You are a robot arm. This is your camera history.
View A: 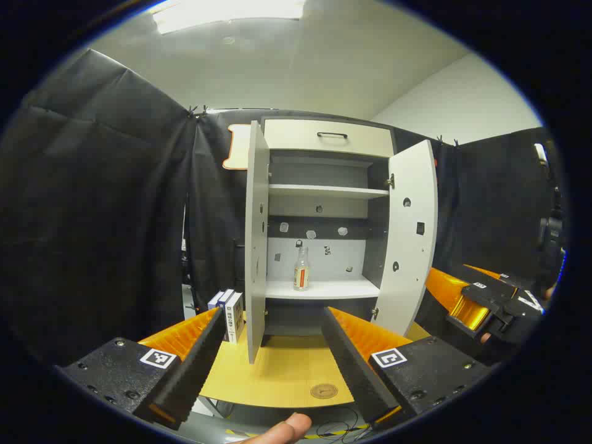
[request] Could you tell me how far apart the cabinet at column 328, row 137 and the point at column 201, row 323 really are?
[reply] 70.7 centimetres
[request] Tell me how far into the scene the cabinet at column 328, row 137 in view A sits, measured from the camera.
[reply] 64.3 centimetres
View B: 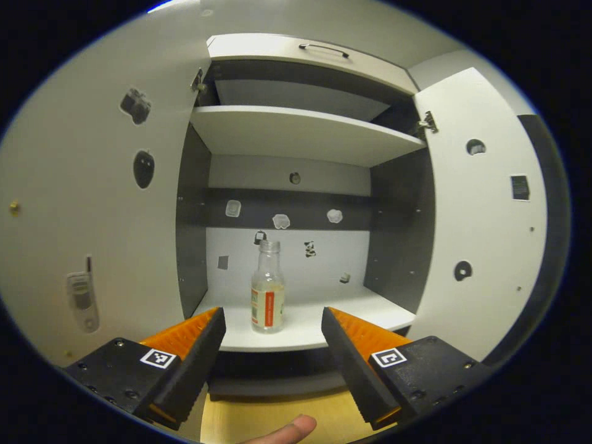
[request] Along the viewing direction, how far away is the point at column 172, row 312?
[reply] 19.3 centimetres
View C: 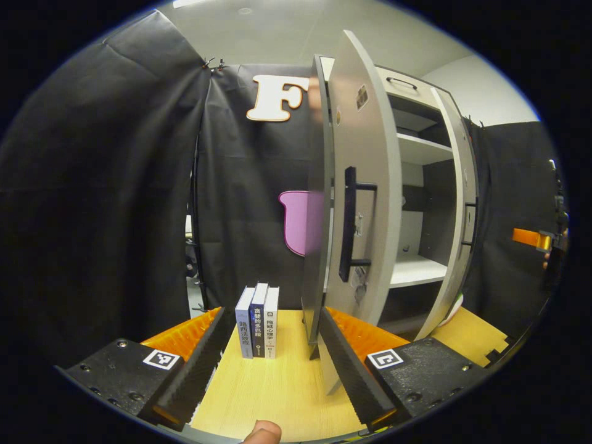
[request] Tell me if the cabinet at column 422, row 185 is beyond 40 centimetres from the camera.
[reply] yes
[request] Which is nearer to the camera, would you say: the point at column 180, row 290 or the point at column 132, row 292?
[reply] the point at column 132, row 292
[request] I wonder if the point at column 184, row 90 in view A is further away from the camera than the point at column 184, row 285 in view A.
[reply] yes
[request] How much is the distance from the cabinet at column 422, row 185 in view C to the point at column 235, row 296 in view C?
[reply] 95.9 centimetres
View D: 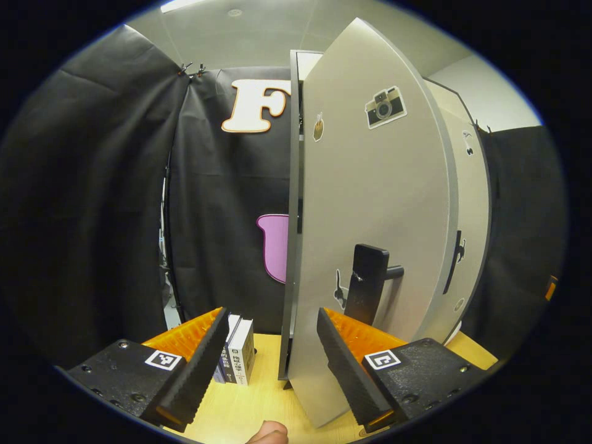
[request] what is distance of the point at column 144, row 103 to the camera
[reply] 35.8 centimetres
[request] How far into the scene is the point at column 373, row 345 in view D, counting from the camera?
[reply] 8.5 centimetres
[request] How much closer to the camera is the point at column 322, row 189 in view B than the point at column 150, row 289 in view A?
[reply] 12.3 centimetres
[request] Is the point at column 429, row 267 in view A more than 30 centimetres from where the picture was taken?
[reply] yes
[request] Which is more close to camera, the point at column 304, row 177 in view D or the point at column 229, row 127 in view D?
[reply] the point at column 304, row 177 in view D
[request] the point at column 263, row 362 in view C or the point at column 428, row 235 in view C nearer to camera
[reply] the point at column 263, row 362 in view C
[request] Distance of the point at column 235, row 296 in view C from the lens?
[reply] 75.7 centimetres
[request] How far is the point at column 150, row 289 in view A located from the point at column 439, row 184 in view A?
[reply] 142.1 centimetres
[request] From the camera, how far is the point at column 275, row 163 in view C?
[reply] 71.0 centimetres
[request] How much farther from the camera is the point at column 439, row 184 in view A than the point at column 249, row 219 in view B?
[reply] 20.1 centimetres
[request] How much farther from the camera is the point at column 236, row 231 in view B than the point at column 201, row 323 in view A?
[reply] 38.0 centimetres
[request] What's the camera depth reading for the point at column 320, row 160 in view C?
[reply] 44.6 centimetres
